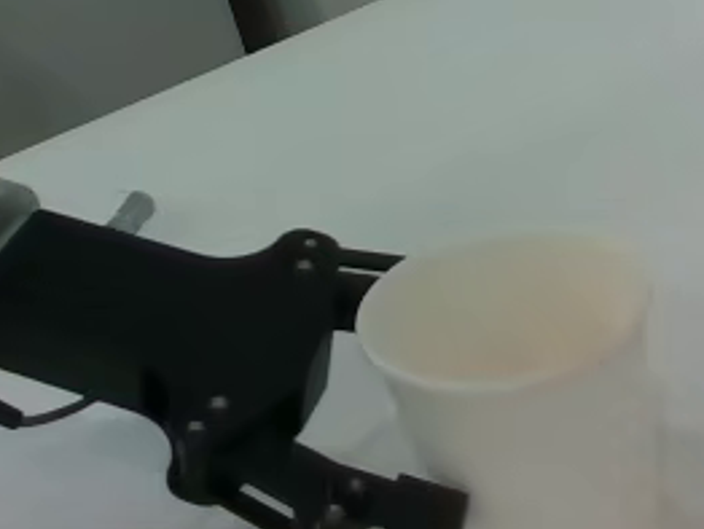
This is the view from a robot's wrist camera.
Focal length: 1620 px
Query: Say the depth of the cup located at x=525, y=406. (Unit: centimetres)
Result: around 38.8 centimetres
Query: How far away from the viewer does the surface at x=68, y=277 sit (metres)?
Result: around 0.434 metres
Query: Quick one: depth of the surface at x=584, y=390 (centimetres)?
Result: around 39.1 centimetres
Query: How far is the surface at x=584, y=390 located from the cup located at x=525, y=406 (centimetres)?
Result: around 1.5 centimetres
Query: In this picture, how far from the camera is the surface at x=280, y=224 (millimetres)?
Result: around 657 millimetres
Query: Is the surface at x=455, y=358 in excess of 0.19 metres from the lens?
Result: yes
